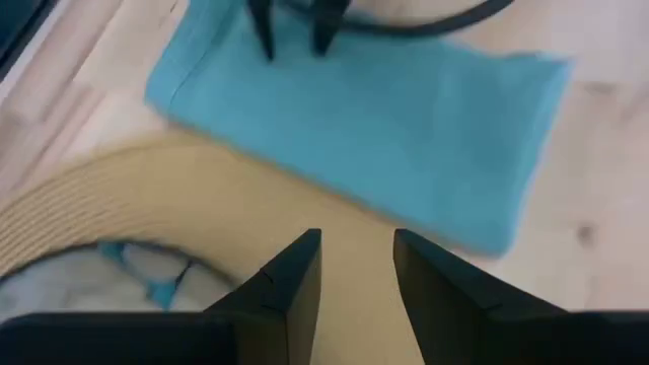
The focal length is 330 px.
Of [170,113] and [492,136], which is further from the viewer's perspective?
[170,113]

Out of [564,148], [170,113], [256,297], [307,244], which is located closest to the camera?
[256,297]

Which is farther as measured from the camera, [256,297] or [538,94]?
[538,94]

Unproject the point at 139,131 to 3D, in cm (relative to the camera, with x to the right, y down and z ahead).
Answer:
(-12.7, -3.7, 22.1)

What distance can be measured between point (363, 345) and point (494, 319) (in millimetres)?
133

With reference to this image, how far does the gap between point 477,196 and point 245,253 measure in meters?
0.137

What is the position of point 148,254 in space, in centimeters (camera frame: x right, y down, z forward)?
(-9.2, 3.6, 16.8)

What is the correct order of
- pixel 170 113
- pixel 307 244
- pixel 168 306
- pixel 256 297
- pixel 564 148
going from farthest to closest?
pixel 170 113 → pixel 564 148 → pixel 168 306 → pixel 307 244 → pixel 256 297

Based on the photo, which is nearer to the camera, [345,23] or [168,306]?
[168,306]

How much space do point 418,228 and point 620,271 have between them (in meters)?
0.108

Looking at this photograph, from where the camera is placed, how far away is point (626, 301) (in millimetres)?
170

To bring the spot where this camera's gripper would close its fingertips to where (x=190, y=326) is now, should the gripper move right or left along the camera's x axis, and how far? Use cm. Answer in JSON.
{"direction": "left", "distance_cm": 2.5}

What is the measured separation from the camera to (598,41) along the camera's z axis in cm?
21.6

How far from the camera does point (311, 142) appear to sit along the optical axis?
0.203 metres

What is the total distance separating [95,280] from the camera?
0.571ft

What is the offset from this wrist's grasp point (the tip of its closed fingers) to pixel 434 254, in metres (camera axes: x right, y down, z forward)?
(0.017, -0.001, -0.026)

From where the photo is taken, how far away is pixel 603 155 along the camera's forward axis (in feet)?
0.635

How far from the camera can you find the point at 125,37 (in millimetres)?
247

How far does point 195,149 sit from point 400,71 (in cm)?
14.1

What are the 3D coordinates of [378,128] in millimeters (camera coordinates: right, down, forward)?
(31, -35, 201)

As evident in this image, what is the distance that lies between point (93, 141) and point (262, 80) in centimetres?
12.3

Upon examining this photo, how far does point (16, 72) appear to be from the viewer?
0.244m

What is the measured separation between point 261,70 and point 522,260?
0.195m

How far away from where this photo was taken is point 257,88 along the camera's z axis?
0.213m

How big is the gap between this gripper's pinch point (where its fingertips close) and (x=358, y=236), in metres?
0.080

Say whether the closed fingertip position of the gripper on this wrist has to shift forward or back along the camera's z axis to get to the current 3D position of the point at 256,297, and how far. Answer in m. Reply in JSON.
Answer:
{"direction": "back", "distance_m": 0.048}

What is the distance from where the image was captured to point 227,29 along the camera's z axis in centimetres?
22.1
